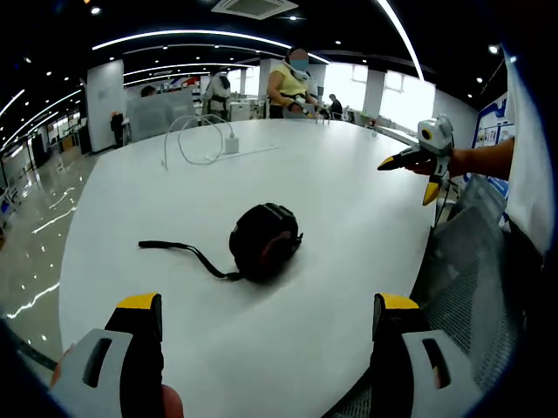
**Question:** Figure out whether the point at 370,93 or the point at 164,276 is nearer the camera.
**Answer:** the point at 164,276

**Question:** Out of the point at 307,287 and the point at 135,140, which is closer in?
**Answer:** the point at 307,287

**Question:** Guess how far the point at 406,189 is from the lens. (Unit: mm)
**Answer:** 518 mm

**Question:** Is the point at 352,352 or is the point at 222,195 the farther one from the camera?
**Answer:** the point at 222,195

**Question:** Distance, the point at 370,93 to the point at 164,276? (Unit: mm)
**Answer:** 6443 mm

